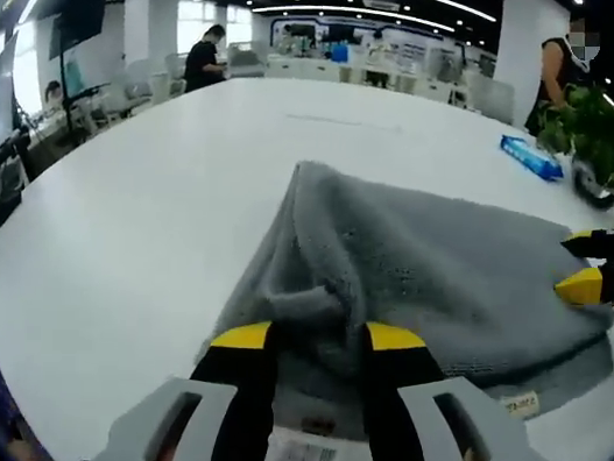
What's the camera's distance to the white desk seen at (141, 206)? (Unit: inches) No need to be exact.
8 inches
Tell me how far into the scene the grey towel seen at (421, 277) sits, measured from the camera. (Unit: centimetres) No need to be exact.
12 centimetres
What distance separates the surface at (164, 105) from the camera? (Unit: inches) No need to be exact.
24 inches
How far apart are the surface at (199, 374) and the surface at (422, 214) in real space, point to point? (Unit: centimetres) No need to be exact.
15 centimetres
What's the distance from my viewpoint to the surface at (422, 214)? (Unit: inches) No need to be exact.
6 inches
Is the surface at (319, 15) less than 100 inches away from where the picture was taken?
nope
